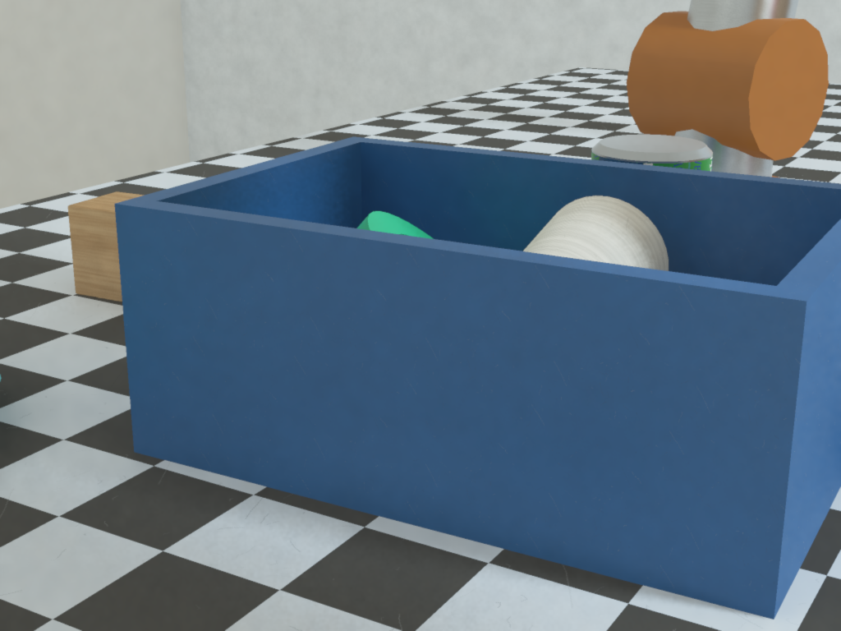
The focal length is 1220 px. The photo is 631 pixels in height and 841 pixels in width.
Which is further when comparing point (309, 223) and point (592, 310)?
point (309, 223)

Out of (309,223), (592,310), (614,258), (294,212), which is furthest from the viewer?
(294,212)

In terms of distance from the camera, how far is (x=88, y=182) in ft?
12.456

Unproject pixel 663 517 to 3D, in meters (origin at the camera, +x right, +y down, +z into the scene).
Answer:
(0.089, 0.074, 0.448)

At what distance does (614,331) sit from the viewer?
43.7 centimetres

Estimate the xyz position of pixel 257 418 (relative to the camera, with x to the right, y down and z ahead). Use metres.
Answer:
(-0.071, 0.045, 0.532)

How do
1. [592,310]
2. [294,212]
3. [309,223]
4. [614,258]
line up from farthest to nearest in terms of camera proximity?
[294,212]
[614,258]
[309,223]
[592,310]

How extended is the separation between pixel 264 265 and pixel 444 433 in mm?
103

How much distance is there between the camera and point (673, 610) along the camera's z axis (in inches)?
17.48

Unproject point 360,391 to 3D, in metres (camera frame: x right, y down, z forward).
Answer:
(-0.025, 0.031, 0.501)

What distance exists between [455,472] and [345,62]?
133.19 inches

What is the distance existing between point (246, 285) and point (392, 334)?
72 millimetres

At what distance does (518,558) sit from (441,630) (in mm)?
60

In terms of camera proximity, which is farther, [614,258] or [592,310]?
[614,258]

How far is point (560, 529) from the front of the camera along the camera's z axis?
0.472m

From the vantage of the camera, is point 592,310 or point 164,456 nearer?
point 592,310

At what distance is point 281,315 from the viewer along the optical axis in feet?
1.673

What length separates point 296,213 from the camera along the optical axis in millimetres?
642

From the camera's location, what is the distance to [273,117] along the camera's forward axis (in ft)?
12.967

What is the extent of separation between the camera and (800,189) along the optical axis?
577 mm

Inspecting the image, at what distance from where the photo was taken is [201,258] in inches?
20.58

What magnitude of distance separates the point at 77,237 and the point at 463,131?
72.6 centimetres

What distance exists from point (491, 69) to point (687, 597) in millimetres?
3162
